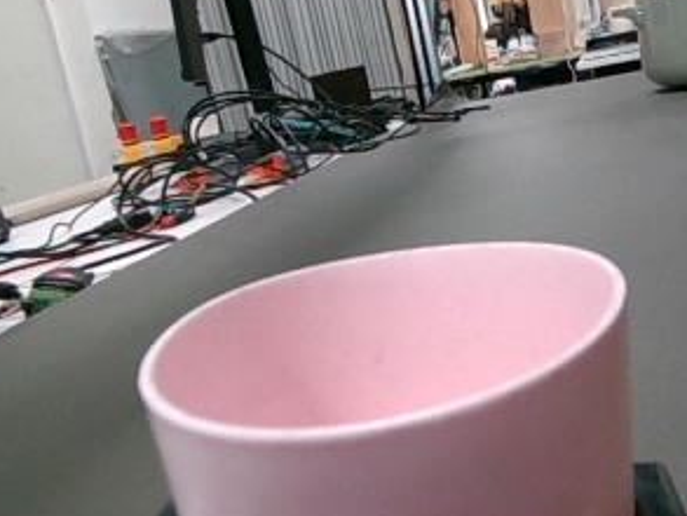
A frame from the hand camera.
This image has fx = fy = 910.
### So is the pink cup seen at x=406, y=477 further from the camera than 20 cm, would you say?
no

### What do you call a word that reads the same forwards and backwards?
A palindrome

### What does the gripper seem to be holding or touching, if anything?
It seems to be holding a round pink container, with dark parts that may be its fingers just visible at the bottom of the view.

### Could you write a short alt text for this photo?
A pink cup-like container in front of a grey surface, with a tangle of cables and two red buttons in the background.

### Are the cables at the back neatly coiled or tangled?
They are tangled together in a messy heap.

